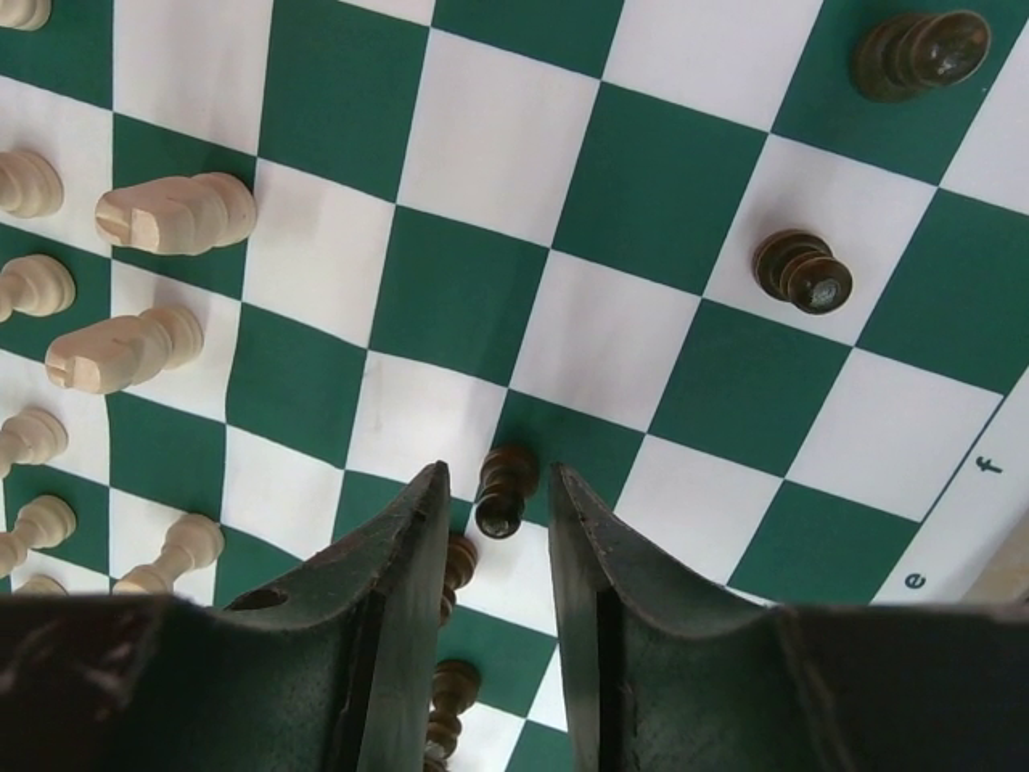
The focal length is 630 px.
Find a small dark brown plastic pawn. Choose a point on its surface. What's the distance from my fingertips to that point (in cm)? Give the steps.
Where the fingertips would meet: pixel (498, 477), depth: about 14.9 cm
Small dark brown plastic pawn: pixel (508, 478), depth: about 15.0 cm
Ahead = object depth - fingertip depth = 15.0 - 14.9 = 0.1 cm
Right of the fingertips: about 0.2 cm
Down from the fingertips: about 0.1 cm
Straight-line distance = sqrt(ahead^2 + right^2 + down^2) = sqrt(0.1^2 + 0.2^2 + 0.1^2) = 0.2 cm
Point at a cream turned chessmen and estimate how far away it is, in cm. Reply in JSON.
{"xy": [172, 216], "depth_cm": 12.5}
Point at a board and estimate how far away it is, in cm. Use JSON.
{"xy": [520, 200], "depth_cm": 14.4}
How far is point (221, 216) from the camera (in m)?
0.141
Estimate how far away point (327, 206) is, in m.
0.150
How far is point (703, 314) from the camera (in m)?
0.147
